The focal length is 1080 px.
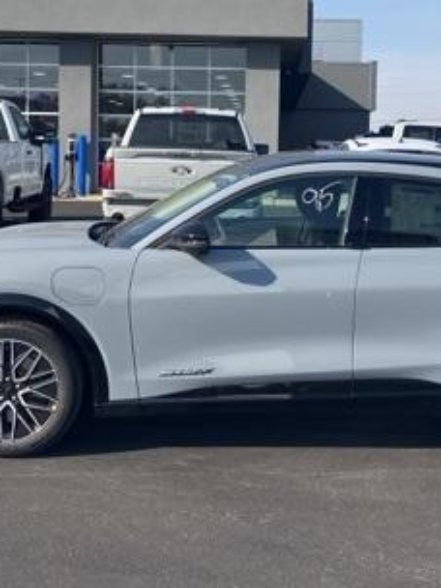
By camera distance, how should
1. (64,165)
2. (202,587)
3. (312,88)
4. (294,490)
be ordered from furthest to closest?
(312,88)
(64,165)
(294,490)
(202,587)

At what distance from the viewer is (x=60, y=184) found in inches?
1011

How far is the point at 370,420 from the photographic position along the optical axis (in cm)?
672

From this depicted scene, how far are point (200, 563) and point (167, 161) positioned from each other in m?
8.28

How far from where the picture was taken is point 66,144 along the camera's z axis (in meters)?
25.7

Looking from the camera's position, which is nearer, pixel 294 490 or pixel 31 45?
pixel 294 490

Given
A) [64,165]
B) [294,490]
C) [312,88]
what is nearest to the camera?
[294,490]

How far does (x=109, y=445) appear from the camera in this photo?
6136mm

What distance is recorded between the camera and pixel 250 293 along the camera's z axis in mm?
5667

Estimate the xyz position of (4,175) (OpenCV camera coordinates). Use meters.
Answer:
(-2.85, -1.58, 14.38)

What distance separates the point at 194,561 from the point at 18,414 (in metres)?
1.59

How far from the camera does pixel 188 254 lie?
5679 mm

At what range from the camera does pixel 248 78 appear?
1009 inches

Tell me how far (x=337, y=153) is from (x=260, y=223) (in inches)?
25.5

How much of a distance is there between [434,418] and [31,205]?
36.9 ft

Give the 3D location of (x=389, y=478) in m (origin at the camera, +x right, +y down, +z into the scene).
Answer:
(0.87, 0.94, 5.66)

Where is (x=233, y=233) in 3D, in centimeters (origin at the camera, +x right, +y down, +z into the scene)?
(7, -33, 579)

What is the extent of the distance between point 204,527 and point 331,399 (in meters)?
1.12

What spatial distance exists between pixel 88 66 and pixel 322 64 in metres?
26.0

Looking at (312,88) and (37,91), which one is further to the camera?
(312,88)

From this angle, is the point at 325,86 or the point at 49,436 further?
the point at 325,86

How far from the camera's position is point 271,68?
25532 millimetres

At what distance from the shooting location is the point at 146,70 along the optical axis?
26339mm
